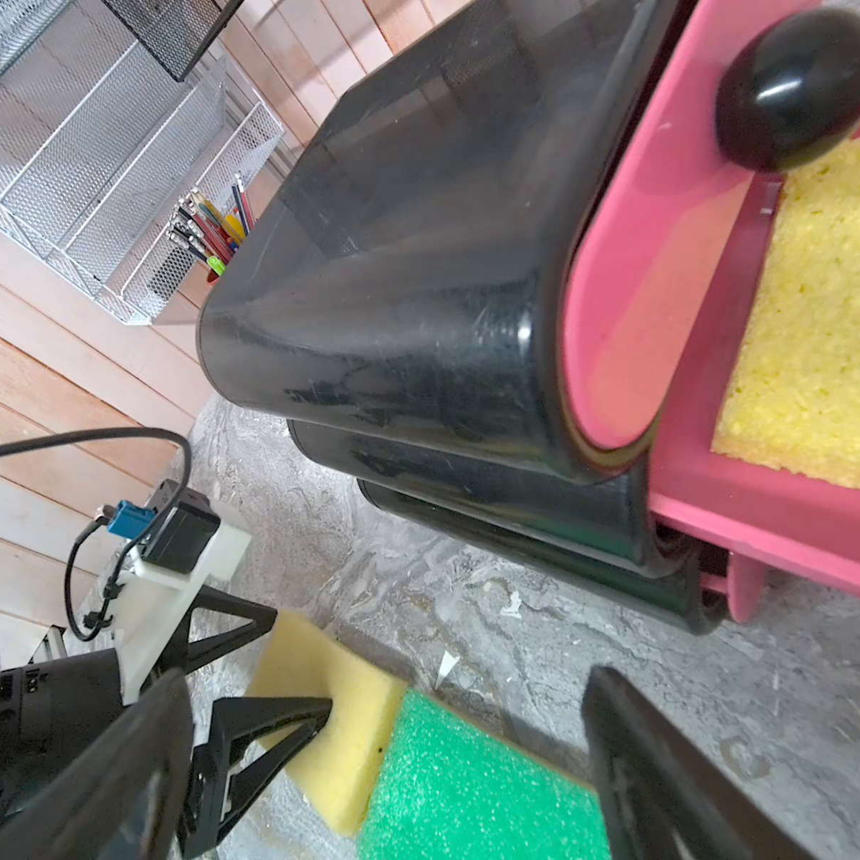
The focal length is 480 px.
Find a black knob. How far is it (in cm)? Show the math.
Location: (798, 90)
Opposite edges: (756, 37), (838, 142)
Apparent size = √((838 − 756)² + (142 − 37)²) = 133 px
Real size ≈ 3.0 cm
Distance from the camera = focal length × real size ÷ apparent size = 480 × 3.0 ÷ 133 = 10.8 cm
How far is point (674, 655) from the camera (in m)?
0.20
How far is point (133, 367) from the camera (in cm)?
69.8
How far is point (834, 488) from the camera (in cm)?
14.1
